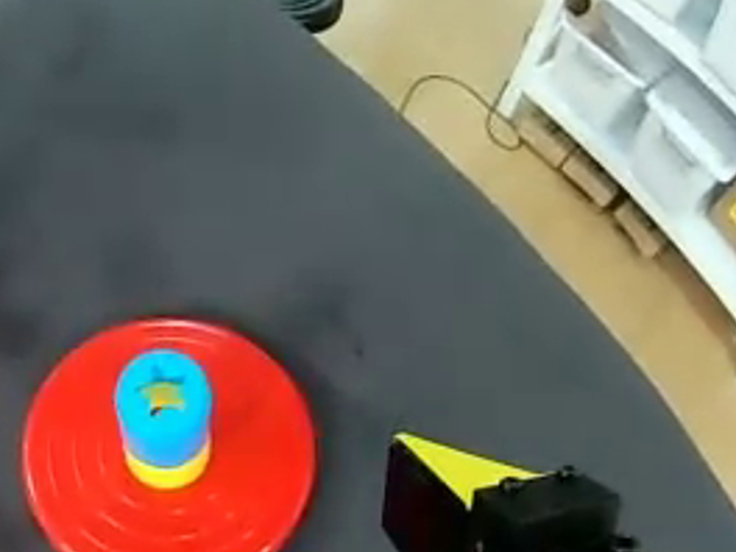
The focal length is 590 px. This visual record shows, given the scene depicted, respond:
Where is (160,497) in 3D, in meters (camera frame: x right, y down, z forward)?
(-0.106, 0.123, 0.291)

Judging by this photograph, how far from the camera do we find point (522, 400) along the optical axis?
15.89 inches

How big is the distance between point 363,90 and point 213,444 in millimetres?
351

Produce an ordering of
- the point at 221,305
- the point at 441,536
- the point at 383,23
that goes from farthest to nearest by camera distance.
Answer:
1. the point at 383,23
2. the point at 221,305
3. the point at 441,536

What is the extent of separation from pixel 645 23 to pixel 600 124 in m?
0.353

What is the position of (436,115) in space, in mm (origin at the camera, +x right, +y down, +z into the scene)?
(211, -453, 1664)

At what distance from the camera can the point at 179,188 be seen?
426 millimetres

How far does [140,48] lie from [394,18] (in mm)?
1560

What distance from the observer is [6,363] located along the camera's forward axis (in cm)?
32.2

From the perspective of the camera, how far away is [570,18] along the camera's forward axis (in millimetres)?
1437

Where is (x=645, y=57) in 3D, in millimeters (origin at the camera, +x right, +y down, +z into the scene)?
(799, -559, 1415)

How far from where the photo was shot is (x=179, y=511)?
0.291 meters

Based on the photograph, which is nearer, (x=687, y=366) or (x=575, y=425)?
(x=575, y=425)

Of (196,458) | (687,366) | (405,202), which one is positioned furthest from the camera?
(687,366)

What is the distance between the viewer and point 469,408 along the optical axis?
39.1 centimetres

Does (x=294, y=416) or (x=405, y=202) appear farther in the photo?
(x=405, y=202)

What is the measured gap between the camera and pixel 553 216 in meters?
1.567

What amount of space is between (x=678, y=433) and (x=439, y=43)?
168.3cm

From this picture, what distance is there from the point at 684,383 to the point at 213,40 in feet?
4.695

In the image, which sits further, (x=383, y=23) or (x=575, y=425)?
(x=383, y=23)

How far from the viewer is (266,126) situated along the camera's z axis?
478 millimetres

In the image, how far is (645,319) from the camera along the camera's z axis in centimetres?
147.0

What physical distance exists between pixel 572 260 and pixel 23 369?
55.62 inches
